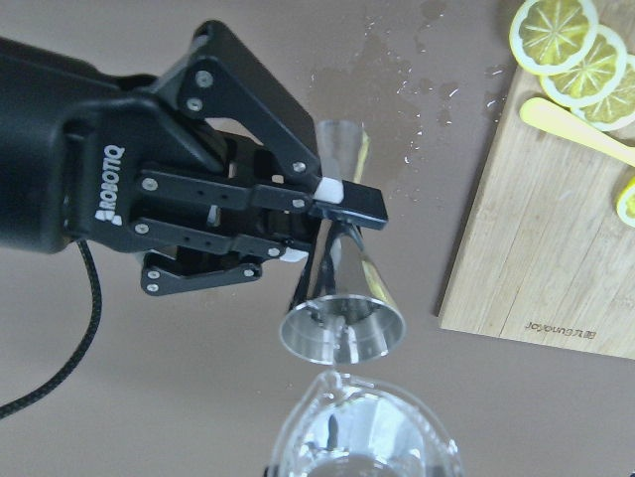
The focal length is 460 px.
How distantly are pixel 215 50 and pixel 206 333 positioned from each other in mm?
468

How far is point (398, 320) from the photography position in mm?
174

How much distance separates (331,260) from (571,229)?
0.324 meters

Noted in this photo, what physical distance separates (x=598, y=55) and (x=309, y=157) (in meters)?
0.278

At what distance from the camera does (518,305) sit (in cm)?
46.5

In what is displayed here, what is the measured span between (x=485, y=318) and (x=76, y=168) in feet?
1.384

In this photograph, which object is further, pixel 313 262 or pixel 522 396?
pixel 522 396

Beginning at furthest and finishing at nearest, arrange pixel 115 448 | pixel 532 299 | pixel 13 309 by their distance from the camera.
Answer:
pixel 115 448 → pixel 13 309 → pixel 532 299

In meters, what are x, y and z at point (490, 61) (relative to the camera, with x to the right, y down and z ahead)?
(0.137, -0.140, 0.366)

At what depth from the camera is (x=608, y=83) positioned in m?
0.338

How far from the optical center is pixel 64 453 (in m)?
0.749

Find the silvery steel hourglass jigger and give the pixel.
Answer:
(347,298)

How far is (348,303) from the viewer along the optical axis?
0.188m

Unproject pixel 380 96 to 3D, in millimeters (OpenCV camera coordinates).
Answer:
(53, -120, 393)

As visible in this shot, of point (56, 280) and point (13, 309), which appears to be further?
point (13, 309)

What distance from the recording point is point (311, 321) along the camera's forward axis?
0.612ft

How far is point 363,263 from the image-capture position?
0.590ft

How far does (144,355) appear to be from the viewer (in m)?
0.602
